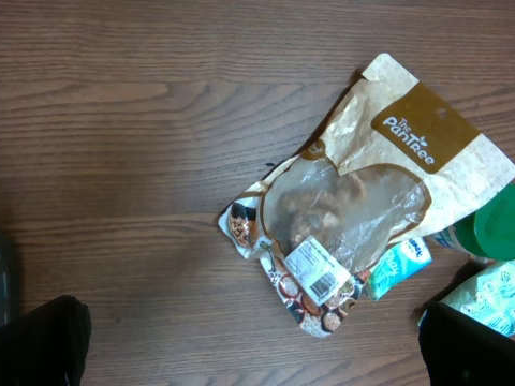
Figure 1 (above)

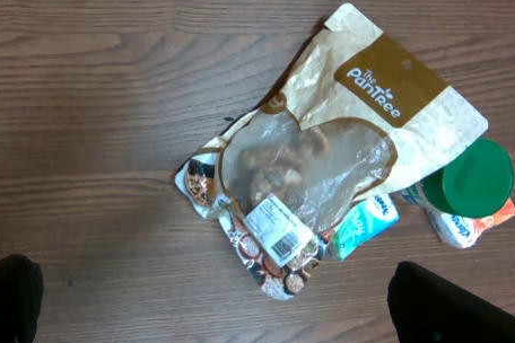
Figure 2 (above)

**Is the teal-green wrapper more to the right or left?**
right

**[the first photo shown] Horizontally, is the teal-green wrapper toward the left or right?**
right

